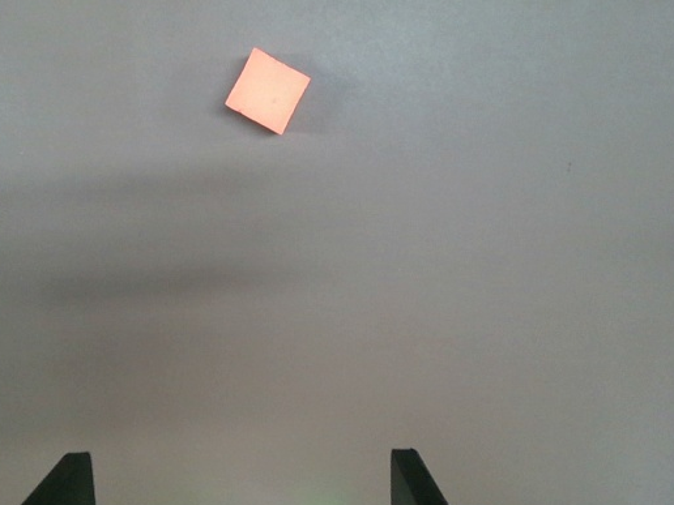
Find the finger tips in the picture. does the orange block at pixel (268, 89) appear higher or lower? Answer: higher
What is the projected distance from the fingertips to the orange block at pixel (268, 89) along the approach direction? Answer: 13.5 inches
